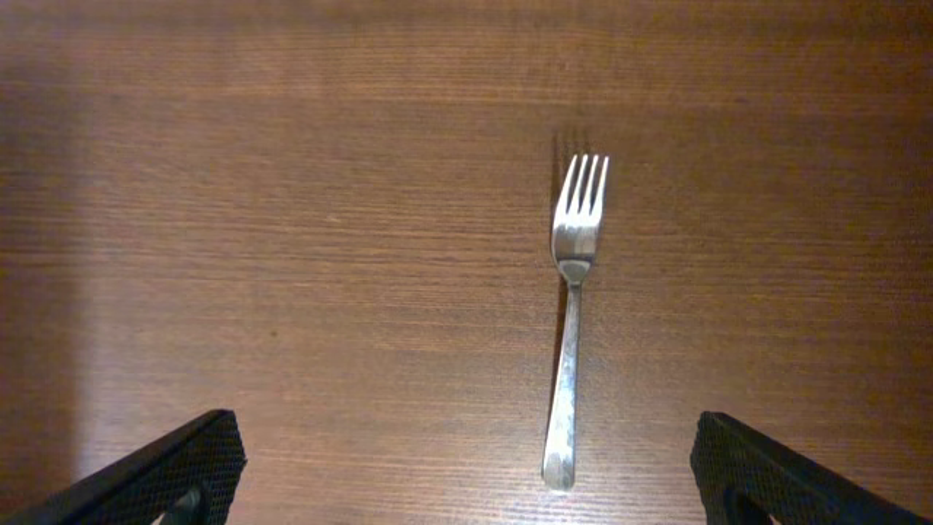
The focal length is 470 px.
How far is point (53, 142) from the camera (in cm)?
26.2
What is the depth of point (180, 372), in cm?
26.8
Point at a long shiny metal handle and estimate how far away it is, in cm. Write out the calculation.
Location: (561, 432)
Endpoints: (557, 488), (564, 321)
Apparent span = √((564 − 557)² + (488 − 321)²) = 167 px
Physical span ≈ 9.8 cm
Distance from the camera = focal length × physical span / apparent span = 470 × 9.8 / 167 = 27.6 cm
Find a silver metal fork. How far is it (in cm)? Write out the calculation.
Location: (578, 213)
Endpoints: (548, 485), (585, 155)
Apparent span = √((585 − 548)² + (485 − 155)²) = 332 px
Physical span ≈ 18.7 cm
Distance from the camera = focal length × physical span / apparent span = 470 × 18.7 / 332 = 26.5 cm
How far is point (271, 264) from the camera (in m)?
0.266
